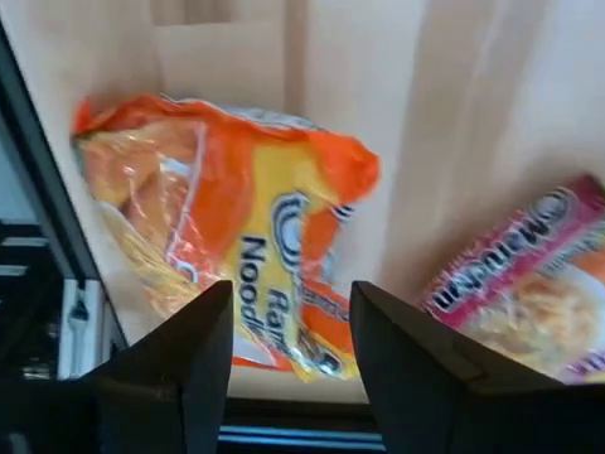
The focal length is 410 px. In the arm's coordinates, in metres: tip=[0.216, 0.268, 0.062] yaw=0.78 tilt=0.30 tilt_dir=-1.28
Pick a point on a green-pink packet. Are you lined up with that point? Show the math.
Green-pink packet: pixel (553, 291)
Where the gripper would land: (302, 236)
Offset right in the picture ≈ 0.098 m
Offset up in the picture ≈ -0.033 m
Picture right, in the arm's axes = (cos(yaw), sin(yaw)) = (cos(0.78), sin(0.78)) = (0.711, 0.703)
Picture up, in the arm's axes = (-sin(yaw), cos(yaw)) = (-0.703, 0.711)
Move = offset right × picture right + offset up × picture up = 0.098 × (0.711, 0.703) + (-0.033) × (-0.703, 0.711) = (0.093, 0.045) m
New position = tip + move = (0.216, 0.268) + (0.093, 0.045) = (0.309, 0.313) m
Length of the move = √(0.093² + 0.045²) = 0.103 m
Lined up (within 0.02 m)? 0.103 ≥ 0.02, so no
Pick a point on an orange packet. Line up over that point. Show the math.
Orange packet: pixel (226, 227)
Where the gripper would land: (302, 236)
Offset right in the picture ≈ -0.026 m
Offset up in the picture ≈ -0.001 m
Picture right, in the arm's axes = (cos(yaw), sin(yaw)) = (cos(0.78), sin(0.78)) = (0.711, 0.703)
Picture up, in the arm's axes = (-sin(yaw), cos(yaw)) = (-0.703, 0.711)
Move = offset right × picture right + offset up × picture up = -0.026 × (0.711, 0.703) + (-0.001) × (-0.703, 0.711) = (-0.018, -0.019) m
New position = tip + move = (0.216, 0.268) + (-0.018, -0.019) = (0.198, 0.249) m
Length of the move = √((-0.018)² + (-0.019)²) = 0.026 m
Lined up already (within 0.02 m)? 0.026 ≥ 0.02, so no
